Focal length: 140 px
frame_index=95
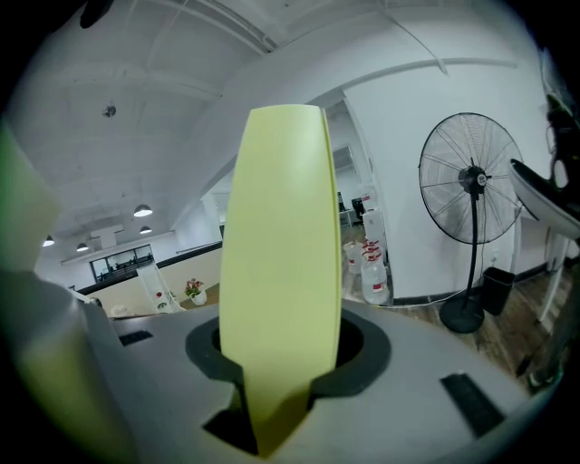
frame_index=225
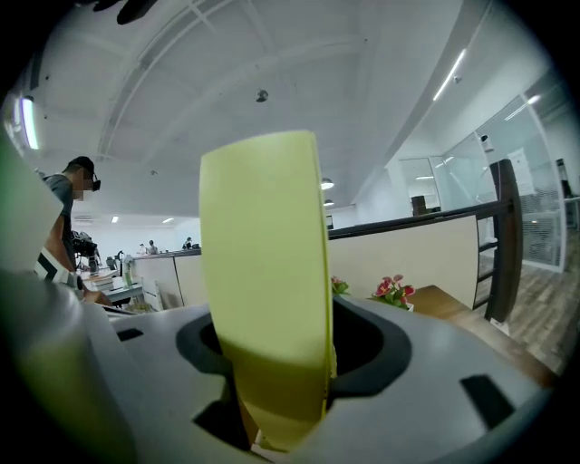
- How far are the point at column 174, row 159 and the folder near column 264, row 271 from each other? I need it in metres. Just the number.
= 4.71
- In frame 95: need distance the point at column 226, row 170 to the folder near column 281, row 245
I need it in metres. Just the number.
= 2.59
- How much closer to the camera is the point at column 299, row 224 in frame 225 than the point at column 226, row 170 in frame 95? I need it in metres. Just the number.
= 2.10
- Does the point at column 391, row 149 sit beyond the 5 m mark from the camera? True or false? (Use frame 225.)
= false
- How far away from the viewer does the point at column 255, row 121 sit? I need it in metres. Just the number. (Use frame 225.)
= 2.55
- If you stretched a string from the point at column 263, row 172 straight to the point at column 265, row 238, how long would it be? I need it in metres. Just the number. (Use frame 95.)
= 0.03
